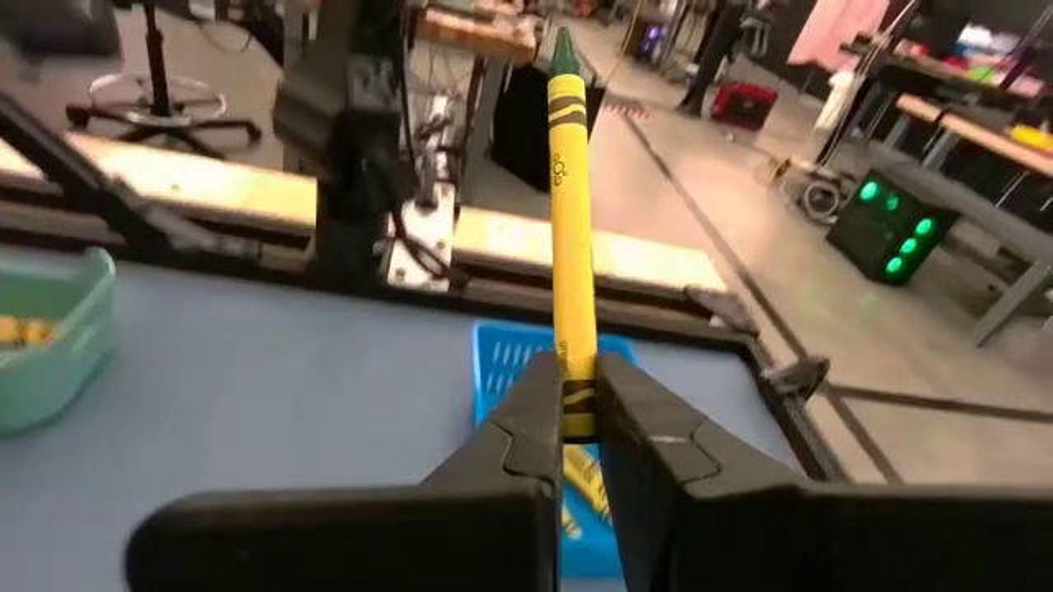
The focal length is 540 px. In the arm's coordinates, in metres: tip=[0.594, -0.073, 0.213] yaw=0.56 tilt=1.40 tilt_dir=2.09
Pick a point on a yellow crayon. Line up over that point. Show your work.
Yellow crayon: at (568, 132)
Going straight down, the gripper lands at: (579, 388)
Error right in the image ≈ -0.013 m
Error up in the image ≈ 0.034 m
Image right, in the arm's axes = (cos(yaw), sin(yaw)) = (cos(0.56), sin(0.56)) = (0.847, 0.531)
Image up, in the arm's axes = (-sin(yaw), cos(yaw)) = (-0.531, 0.847)
Move = error right × image right + error up × image up = -0.013 × (0.847, 0.531) + 0.034 × (-0.531, 0.847) = (-0.029, 0.022) m
New position = tip + move = (0.594, -0.073) + (-0.029, 0.022) = (0.565, -0.051) m
Length of the move = √((-0.029)² + 0.022²) = 0.036 m
Lined up already (within 0.02 m)? 0.036 ≥ 0.02, so no
